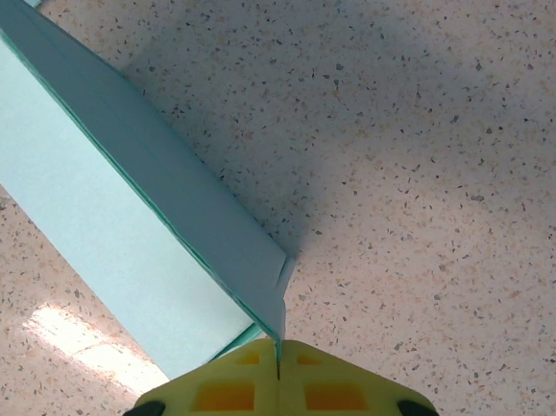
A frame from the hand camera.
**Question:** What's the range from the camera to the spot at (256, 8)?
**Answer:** It's roughly 22.1 cm from the lens.

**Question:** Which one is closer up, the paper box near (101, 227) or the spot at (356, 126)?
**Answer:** the paper box near (101, 227)

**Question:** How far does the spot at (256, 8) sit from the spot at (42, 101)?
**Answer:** About 14.9 cm.

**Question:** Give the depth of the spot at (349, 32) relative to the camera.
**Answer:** Depth: 21.8 cm.

